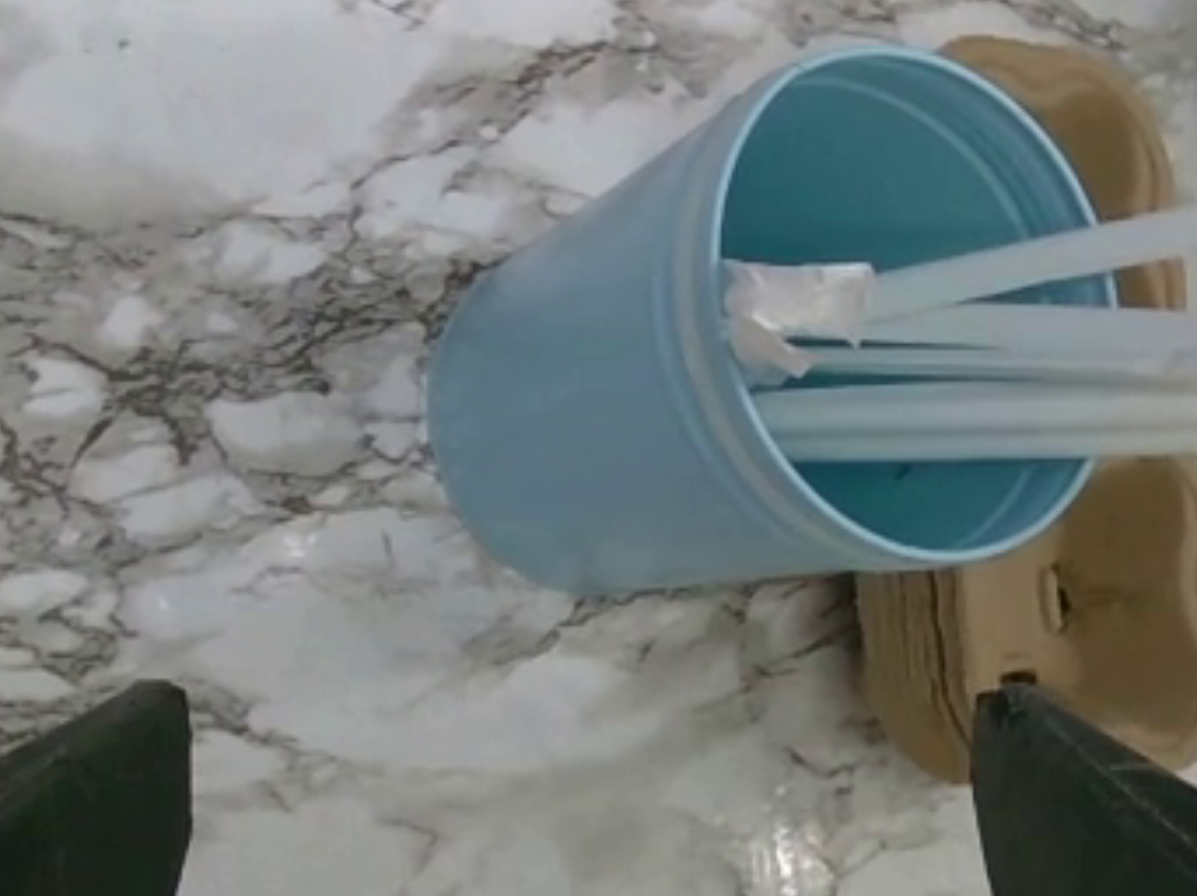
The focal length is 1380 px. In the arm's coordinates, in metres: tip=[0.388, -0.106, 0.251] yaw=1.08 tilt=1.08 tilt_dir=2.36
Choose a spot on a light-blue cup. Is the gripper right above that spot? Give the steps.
Light-blue cup: pixel (610, 460)
Where the gripper would land: (197, 727)
Error right in the image ~ 0.070 m
Error up in the image ~ 0.059 m
Image right, in the arm's axes = (cos(yaw), sin(yaw)) = (cos(1.08), sin(1.08)) = (0.471, 0.882)
Image up, in the arm's axes = (-sin(yaw), cos(yaw)) = (-0.882, 0.471)
Move = error right * image right + error up * image up = 0.070 * (0.471, 0.882) + 0.059 * (-0.882, 0.471) = (-0.019, 0.090) m
Goal = tip + move = (0.388, -0.106) + (-0.019, 0.090) = (0.369, -0.016) m
Distance to move = sqrt((-0.019)**2 + 0.090**2) = 0.092 m
Lined up (within 0.02 m)? 0.092 >= 0.02, so no
